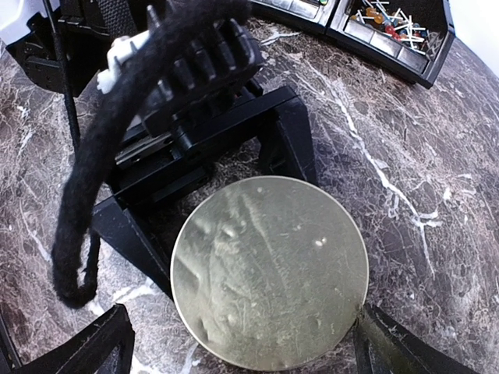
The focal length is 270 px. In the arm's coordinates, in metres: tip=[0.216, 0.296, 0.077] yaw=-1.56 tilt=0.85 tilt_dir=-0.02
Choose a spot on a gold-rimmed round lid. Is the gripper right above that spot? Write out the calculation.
Gold-rimmed round lid: pixel (270, 268)
Going straight down, the gripper lands at: (243, 322)
Gap right in the image: about 0.011 m
Gap up in the image: about 0.021 m
Image right, in the arm's axes = (cos(yaw), sin(yaw)) = (cos(-1.56), sin(-1.56)) = (0.011, -1.000)
Image up, in the arm's axes = (-sin(yaw), cos(yaw)) = (1.000, 0.011)
Move = gap right * image right + gap up * image up = 0.011 * (0.011, -1.000) + 0.021 * (1.000, 0.011) = (0.021, -0.011) m
Goal = tip + move = (0.216, 0.296) + (0.021, -0.011) = (0.237, 0.285) m
Distance to move = sqrt(0.021^2 + (-0.011)^2) = 0.024 m
Lined up (within 0.02 m)? 0.024 >= 0.02, so no
